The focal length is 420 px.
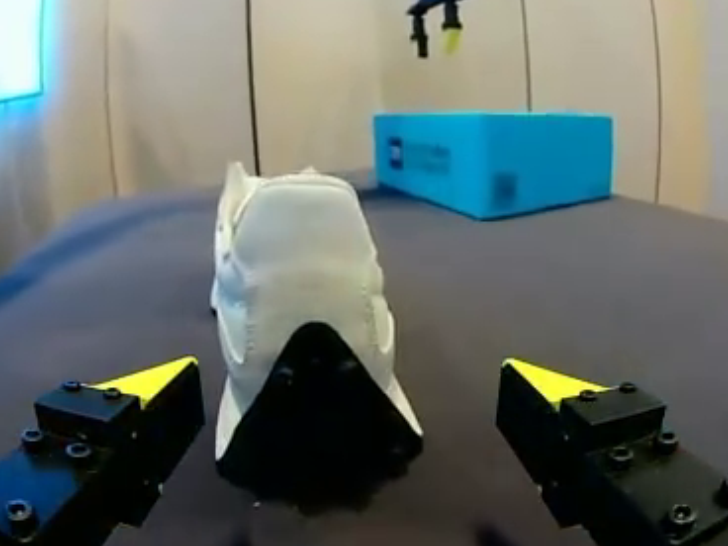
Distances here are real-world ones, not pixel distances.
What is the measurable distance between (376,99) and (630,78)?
1.419 m

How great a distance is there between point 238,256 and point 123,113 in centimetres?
196.3

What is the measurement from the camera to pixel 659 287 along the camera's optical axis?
0.301m

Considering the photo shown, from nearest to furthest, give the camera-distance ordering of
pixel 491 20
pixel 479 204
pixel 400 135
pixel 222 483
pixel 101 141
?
pixel 222 483 < pixel 479 204 < pixel 400 135 < pixel 101 141 < pixel 491 20

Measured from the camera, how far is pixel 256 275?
13.3cm

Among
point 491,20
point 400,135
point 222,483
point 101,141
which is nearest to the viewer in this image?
point 222,483

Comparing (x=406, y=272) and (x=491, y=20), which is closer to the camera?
(x=406, y=272)

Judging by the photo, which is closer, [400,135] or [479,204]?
[479,204]

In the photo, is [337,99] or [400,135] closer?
[400,135]

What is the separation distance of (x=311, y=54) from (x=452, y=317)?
1.688 meters

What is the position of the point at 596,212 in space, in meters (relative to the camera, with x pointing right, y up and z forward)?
(0.338, 0.077, 0.533)

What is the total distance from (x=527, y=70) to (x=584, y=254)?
1.892 meters

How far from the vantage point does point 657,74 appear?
1.687 meters

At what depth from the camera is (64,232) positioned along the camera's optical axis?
57.7cm

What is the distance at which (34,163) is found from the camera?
146.8 centimetres

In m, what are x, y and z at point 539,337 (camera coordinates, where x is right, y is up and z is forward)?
(0.117, -0.046, 0.261)

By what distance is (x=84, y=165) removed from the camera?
1.614 metres

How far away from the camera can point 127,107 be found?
1.599 metres

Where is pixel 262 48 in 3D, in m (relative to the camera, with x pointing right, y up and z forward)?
(-0.427, 0.927, 1.517)

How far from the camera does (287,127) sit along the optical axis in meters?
1.700

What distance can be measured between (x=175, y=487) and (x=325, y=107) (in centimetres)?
181.9

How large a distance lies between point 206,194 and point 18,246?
5.028 ft

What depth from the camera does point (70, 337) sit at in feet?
0.876
